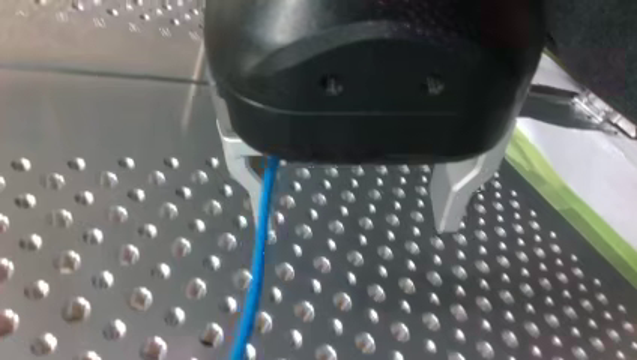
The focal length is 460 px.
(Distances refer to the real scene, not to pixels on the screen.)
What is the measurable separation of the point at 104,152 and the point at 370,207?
0.138 meters

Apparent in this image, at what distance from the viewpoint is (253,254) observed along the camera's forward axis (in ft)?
0.649

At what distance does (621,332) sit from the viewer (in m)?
0.266

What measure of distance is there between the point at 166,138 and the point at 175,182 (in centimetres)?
3.1

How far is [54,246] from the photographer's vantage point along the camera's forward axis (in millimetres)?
164

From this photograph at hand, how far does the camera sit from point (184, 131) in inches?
9.38

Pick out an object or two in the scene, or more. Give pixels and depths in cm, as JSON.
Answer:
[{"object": "worktop", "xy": [113, 240], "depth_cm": 17.5}]

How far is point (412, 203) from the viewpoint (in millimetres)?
276

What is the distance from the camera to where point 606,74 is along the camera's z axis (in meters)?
0.630

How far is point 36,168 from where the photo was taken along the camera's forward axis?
0.185 metres

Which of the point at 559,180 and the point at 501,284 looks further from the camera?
the point at 559,180

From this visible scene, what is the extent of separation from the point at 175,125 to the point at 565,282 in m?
0.246

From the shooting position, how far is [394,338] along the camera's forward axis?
0.645 feet

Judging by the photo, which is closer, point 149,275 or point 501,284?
point 149,275

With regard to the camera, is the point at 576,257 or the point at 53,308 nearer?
the point at 53,308

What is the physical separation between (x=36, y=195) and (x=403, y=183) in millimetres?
196

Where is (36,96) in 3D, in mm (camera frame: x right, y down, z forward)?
(-134, -46, 213)

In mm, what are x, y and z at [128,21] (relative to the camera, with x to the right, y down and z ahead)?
(-125, -111, 294)
